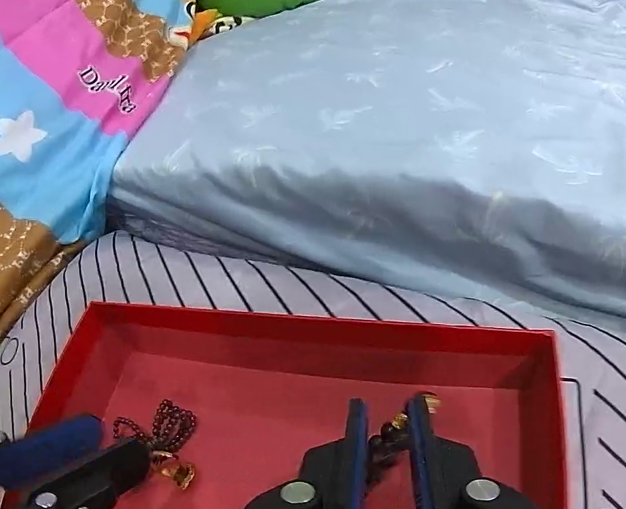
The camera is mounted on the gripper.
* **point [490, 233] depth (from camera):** 9.4 inches
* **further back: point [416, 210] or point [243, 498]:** point [416, 210]
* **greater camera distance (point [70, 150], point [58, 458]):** point [70, 150]
